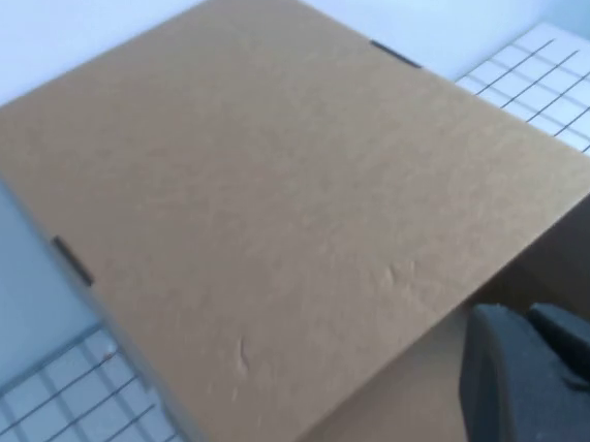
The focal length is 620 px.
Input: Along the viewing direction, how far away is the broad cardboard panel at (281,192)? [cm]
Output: 39.6 centimeters.
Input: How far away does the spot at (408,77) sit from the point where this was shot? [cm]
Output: 46.1 centimeters.
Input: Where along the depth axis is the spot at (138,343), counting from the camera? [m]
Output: 0.338 meters.
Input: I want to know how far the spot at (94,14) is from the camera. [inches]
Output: 19.2 inches.
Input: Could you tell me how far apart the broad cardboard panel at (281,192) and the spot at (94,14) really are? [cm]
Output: 22.6 centimeters.
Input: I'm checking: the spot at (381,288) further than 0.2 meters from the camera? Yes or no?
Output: Yes.
